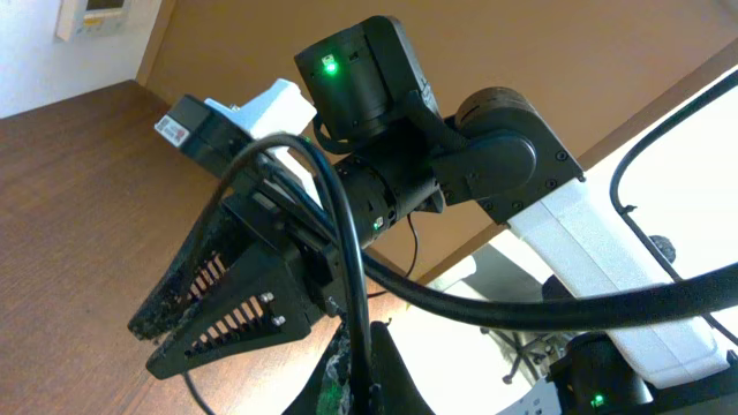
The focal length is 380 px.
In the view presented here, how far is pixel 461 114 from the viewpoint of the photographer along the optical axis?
0.238 m

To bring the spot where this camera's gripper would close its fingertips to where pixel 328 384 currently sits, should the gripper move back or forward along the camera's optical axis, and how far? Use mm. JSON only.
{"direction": "back", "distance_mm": 32}

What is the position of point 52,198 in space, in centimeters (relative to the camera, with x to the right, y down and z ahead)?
(-46.1, -1.4, 53.9)

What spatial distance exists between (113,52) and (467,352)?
240.8cm

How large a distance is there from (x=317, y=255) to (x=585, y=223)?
16.6cm

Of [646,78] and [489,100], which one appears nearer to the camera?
[489,100]

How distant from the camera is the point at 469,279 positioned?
10.102 ft

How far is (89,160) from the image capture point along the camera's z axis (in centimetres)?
61.8

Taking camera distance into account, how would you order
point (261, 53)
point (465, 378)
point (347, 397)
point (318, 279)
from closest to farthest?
1. point (347, 397)
2. point (318, 279)
3. point (261, 53)
4. point (465, 378)

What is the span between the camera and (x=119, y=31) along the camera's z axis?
678 mm

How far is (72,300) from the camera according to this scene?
1.539ft

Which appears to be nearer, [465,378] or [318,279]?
[318,279]

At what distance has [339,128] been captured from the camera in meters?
0.227

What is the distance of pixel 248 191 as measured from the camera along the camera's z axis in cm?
19.5

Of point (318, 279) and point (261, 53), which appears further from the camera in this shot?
point (261, 53)

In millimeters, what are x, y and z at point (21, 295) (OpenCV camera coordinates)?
(-413, 104, 440)

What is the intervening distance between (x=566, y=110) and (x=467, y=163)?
594 mm

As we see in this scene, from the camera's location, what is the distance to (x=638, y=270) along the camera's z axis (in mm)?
240

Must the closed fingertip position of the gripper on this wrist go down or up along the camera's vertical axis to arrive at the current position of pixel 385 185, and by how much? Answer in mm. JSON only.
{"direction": "up", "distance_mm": 48}

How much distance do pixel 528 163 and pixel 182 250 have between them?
193 millimetres

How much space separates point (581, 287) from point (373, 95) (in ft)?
0.622

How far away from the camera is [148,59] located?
803 mm

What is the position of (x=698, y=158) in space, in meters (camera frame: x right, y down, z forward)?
(1.987, -0.301, 2.241)

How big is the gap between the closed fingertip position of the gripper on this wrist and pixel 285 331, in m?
0.120

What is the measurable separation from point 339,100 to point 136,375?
1.483 feet

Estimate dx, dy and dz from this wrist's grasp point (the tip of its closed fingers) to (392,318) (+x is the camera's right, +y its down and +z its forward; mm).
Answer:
(52, 213, 741)

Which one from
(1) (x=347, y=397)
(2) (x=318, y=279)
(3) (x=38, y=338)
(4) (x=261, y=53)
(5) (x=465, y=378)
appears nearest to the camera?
(1) (x=347, y=397)
